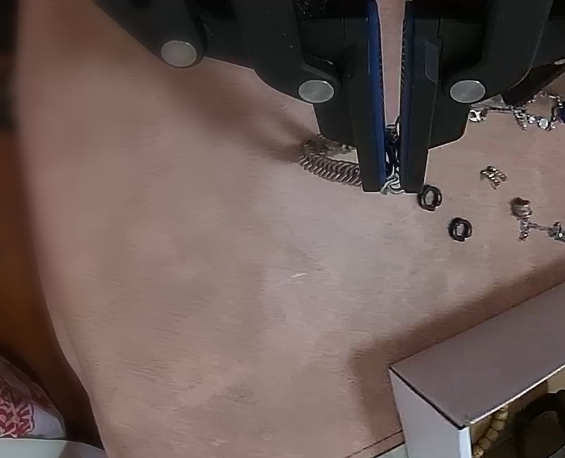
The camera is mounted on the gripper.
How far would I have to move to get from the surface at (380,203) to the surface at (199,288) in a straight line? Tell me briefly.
Looks like 9.8 cm.

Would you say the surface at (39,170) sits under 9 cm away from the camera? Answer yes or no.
No.

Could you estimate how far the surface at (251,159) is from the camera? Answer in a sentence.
It's roughly 19.9 cm from the lens.

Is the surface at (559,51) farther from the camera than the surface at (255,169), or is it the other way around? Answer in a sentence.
The surface at (255,169), it's more distant.

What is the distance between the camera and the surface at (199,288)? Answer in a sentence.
Its depth is about 20.3 cm.

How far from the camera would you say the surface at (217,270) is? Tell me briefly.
Approximately 20.3 cm.

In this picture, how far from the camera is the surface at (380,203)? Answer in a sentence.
I'd say 21.9 cm.

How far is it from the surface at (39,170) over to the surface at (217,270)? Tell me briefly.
Just about 9.7 cm.

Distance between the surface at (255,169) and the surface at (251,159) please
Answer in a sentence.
I'd say 0.5 cm.

